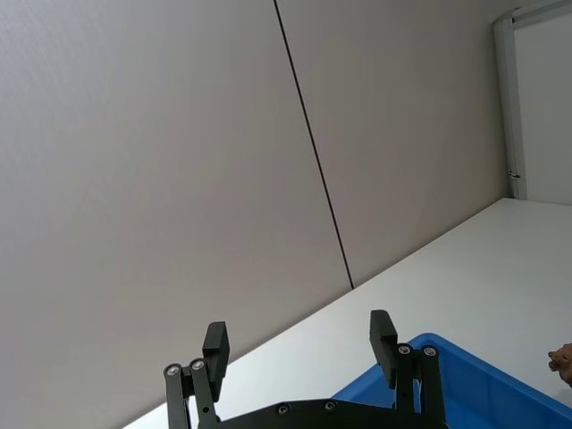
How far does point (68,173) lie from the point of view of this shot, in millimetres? 394 millimetres
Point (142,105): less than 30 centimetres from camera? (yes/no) No
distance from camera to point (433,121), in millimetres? 636 millimetres
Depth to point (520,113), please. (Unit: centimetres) 66.0 centimetres
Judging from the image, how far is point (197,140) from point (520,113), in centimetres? 60.1 centimetres
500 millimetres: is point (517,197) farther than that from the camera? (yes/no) Yes
